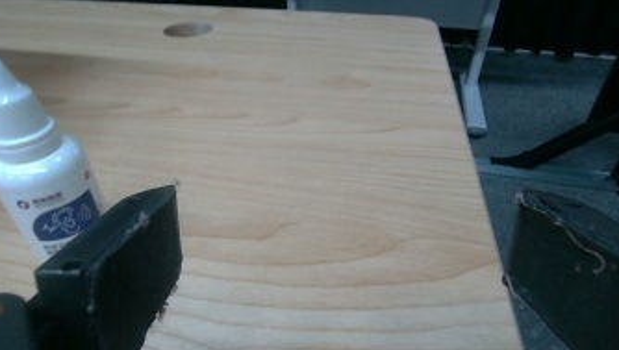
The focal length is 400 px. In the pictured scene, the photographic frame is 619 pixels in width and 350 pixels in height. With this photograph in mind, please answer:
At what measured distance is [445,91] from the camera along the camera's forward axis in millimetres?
303

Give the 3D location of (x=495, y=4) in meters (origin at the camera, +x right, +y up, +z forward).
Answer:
(0.645, 0.590, 1.422)

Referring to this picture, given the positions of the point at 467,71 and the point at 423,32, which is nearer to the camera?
the point at 423,32

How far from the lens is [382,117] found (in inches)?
10.58

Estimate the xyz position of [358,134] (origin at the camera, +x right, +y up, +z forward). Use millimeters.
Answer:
(30, 25, 251)

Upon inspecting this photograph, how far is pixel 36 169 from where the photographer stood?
0.425ft

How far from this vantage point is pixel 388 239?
0.178 metres

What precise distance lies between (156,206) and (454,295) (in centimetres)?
12.1

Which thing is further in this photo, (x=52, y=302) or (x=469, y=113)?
(x=469, y=113)

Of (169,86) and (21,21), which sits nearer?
(169,86)

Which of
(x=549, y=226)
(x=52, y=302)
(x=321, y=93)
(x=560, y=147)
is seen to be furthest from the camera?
(x=560, y=147)

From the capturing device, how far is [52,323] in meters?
0.061

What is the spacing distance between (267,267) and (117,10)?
1.413 feet

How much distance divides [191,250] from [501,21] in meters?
1.955

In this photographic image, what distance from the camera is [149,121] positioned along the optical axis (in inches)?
10.27

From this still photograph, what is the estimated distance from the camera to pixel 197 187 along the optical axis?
206mm

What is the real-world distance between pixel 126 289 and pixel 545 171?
140.4cm

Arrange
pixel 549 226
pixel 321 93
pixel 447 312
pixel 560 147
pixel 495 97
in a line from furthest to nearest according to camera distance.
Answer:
pixel 495 97 > pixel 560 147 > pixel 321 93 > pixel 447 312 > pixel 549 226

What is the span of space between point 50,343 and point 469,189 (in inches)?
7.63

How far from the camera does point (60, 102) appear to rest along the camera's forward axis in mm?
280

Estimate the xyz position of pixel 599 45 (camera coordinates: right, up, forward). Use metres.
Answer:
(1.254, 0.560, 1.772)

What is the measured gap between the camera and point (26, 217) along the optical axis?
0.135 m
